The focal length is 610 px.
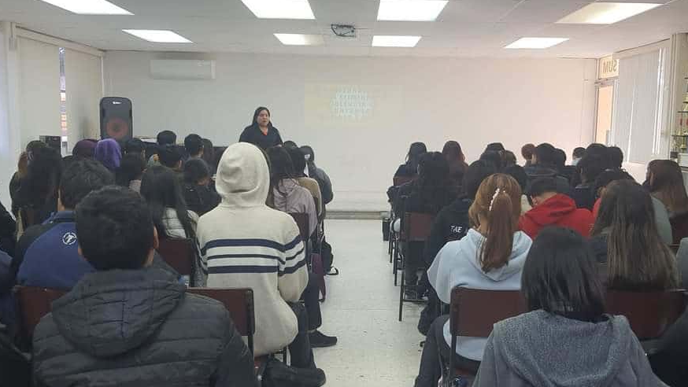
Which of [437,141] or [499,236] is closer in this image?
[499,236]

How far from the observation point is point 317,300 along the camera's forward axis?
3338 millimetres

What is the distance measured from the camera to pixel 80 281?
1466 mm

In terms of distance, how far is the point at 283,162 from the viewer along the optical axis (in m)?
4.26

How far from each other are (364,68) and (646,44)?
437 cm

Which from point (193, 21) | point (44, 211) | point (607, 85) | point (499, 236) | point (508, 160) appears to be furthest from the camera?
point (607, 85)

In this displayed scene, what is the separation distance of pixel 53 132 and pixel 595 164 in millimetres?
7384

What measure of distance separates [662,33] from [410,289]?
16.5 feet

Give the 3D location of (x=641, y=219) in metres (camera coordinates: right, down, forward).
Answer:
(1.18, 0.10, 2.38)

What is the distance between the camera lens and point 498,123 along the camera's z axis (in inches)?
415

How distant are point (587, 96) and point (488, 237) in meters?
8.96

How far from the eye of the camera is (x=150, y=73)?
34.2 ft

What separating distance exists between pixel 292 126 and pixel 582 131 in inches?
199

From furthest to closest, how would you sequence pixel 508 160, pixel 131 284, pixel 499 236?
pixel 508 160 → pixel 499 236 → pixel 131 284

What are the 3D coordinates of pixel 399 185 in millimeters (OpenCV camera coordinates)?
(578, -86, 6337)

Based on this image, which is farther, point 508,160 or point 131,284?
point 508,160

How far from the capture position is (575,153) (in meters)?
7.10

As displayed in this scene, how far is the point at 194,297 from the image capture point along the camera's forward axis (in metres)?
1.52

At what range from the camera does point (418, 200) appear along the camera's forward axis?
15.1 ft

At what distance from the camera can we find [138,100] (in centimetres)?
1055

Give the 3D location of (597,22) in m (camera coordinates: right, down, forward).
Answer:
(2.79, -1.88, 6.63)

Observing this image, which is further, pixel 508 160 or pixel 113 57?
pixel 113 57

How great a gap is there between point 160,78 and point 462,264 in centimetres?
892
